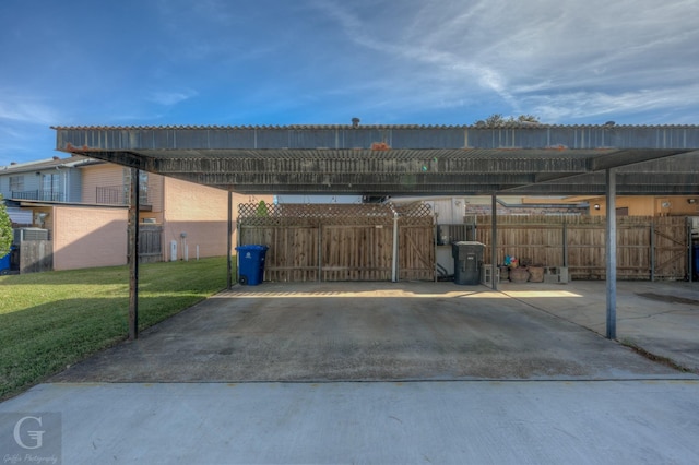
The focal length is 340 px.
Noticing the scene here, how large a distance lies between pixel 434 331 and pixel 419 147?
2929mm

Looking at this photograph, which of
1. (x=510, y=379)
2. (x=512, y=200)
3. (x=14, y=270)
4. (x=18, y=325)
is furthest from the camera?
(x=512, y=200)

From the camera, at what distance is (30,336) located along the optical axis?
501 centimetres

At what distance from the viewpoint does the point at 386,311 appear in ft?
22.1

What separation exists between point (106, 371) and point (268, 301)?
4054 mm

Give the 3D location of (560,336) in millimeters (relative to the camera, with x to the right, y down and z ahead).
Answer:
(3211, 1585, 5113)

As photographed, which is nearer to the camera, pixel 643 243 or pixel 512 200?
pixel 643 243

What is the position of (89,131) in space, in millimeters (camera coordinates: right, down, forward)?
(-3274, -1270, 4230)

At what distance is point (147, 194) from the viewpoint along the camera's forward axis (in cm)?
1761

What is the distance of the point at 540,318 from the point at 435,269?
4.53m

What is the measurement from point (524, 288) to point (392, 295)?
4.01 meters

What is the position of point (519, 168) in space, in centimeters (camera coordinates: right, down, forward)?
(294, -111, 583)

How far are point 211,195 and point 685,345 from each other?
2101 centimetres

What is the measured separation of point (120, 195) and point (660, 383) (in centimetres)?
2205

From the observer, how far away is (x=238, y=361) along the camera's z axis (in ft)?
13.6

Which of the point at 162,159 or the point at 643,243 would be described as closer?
the point at 162,159

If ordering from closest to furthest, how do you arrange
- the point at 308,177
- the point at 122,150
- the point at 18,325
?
the point at 122,150 → the point at 18,325 → the point at 308,177

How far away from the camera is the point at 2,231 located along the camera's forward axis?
8688 millimetres

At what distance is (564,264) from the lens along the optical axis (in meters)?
10.9

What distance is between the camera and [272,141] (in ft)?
14.1

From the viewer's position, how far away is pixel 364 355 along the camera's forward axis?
4.34 metres

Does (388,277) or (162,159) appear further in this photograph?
(388,277)

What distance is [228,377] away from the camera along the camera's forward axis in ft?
12.1
